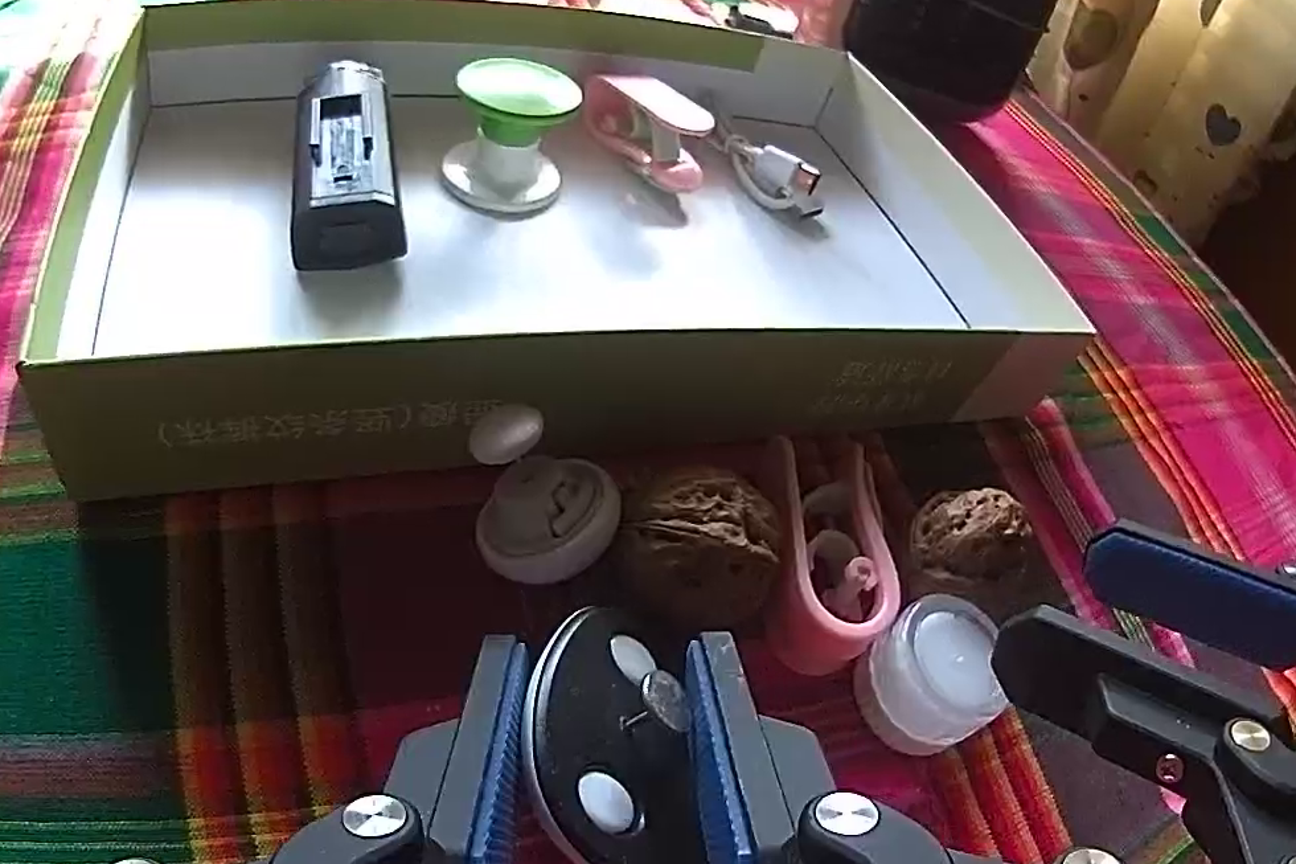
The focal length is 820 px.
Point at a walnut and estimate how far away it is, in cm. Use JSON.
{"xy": [697, 545], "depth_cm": 13.2}
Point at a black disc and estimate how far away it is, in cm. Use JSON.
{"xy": [587, 719], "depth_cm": 10.7}
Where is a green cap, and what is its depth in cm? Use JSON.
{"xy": [521, 98], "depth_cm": 18.9}
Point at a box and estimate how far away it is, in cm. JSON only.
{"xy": [183, 360], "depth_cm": 11.0}
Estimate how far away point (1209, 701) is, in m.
0.096
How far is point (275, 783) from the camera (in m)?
0.112
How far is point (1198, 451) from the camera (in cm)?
24.0
